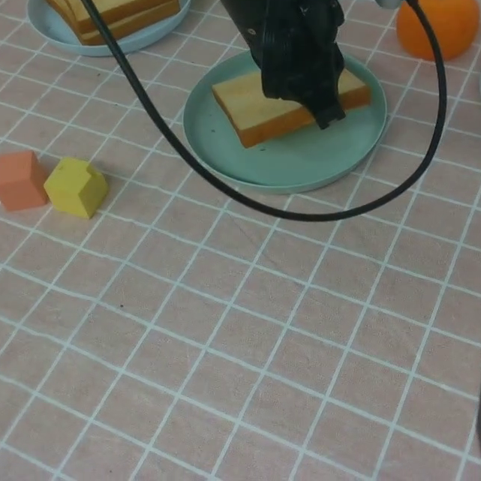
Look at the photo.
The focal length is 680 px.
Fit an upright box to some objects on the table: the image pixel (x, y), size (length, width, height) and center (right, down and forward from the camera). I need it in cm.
- yellow block: [75, 187], [3.6, 3.5, 4.0], [-13.8, -4.2, 58.5] cm

